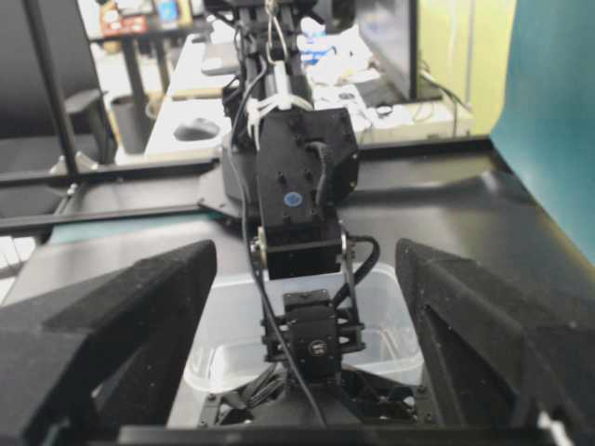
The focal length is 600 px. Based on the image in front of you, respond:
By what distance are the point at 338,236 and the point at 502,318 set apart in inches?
10.58

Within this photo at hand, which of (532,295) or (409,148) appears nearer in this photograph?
(532,295)

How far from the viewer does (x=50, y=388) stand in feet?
0.259

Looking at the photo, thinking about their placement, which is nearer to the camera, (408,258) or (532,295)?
(532,295)

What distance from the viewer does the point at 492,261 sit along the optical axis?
631mm

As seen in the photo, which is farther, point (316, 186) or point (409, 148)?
point (409, 148)

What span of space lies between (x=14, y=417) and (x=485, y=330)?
70 mm

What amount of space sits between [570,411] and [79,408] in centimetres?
6.6

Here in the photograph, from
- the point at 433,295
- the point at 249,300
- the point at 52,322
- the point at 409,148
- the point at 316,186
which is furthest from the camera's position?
the point at 409,148

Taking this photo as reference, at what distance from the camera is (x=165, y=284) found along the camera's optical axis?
0.118 metres

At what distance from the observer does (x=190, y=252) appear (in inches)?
5.41

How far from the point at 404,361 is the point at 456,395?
0.358 metres

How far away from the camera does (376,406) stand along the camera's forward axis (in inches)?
15.72

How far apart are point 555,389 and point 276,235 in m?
0.280

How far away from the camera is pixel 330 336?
1.182ft

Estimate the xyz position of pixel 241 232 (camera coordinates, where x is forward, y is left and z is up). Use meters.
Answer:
(0.721, 0.063, -0.001)

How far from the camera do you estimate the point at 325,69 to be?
148.7cm

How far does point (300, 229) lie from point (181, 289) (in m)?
0.228

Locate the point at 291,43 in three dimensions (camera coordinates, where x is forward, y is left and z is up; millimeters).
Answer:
(491, 2, 153)

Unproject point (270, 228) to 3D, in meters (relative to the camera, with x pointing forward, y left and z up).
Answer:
(0.352, 0.014, 0.002)

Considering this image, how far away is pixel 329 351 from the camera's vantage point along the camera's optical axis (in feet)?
1.179

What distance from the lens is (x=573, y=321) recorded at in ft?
0.286

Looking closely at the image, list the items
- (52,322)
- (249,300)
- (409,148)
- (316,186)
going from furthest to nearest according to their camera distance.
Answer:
1. (409,148)
2. (249,300)
3. (316,186)
4. (52,322)
